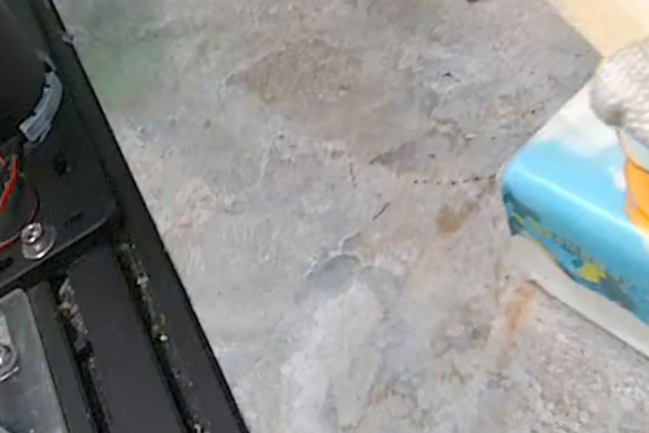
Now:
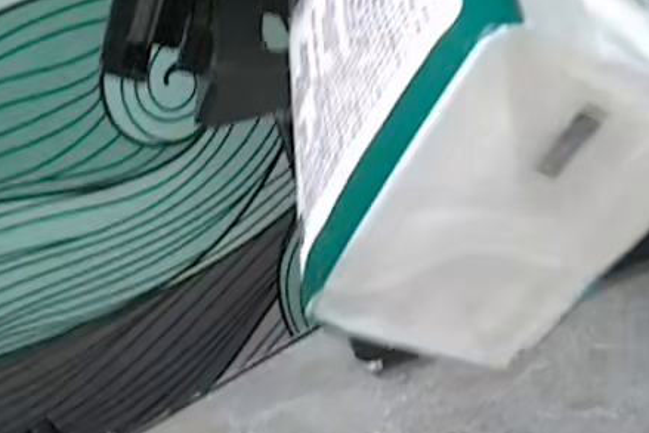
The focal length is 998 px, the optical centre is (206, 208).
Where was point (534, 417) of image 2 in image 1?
out of view
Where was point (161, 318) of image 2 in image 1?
out of view
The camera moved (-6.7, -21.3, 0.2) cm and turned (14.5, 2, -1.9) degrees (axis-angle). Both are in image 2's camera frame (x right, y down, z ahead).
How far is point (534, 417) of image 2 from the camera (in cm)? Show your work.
Match in image 1: out of view, so can't triangulate
Estimated depth ≈ 60.6 cm
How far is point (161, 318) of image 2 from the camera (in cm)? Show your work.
Match in image 1: out of view, so can't triangulate
Estimated depth ≈ 72.9 cm
